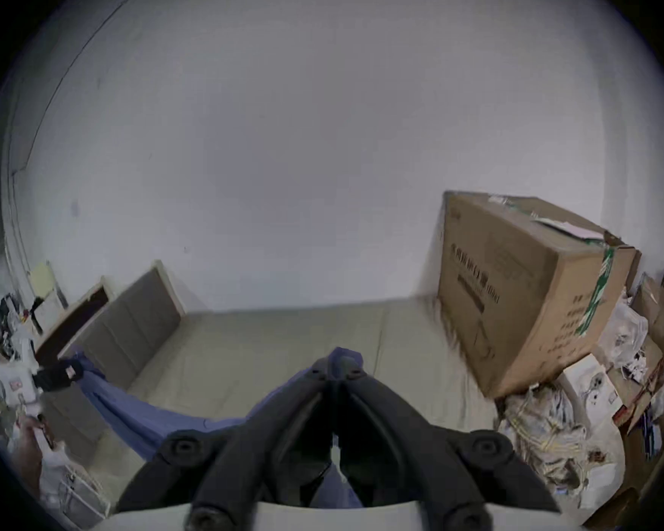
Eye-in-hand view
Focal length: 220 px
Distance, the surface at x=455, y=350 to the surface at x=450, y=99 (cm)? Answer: 98.8 cm
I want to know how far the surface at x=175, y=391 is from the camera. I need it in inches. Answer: 25.1 in
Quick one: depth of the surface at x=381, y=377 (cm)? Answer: 64.6 cm
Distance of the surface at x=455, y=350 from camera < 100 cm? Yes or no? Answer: Yes
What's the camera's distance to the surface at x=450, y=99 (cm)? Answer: 60.5 cm
